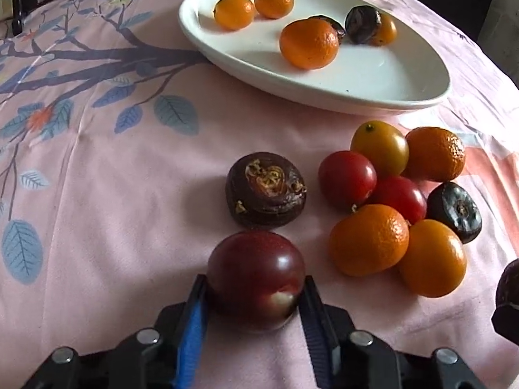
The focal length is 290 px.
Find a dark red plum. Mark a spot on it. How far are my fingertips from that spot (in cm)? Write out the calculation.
Where the fingertips would meet: at (253, 284), depth ≈ 13.1 cm
Dark red plum: at (255, 278), depth ≈ 9.9 cm
Forward = object depth − fingertip depth = 9.9 − 13.1 = -3.2 cm
Right of the fingertips ≈ 0.1 cm
Down from the fingertips ≈ -1.1 cm
Distance = √(forward² + right² + down²) = √((-3.2)² + 0.1² + (-1.1)²) = 3.4 cm
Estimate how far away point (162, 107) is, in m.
0.183
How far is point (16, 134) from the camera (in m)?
0.162
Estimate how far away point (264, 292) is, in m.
0.099
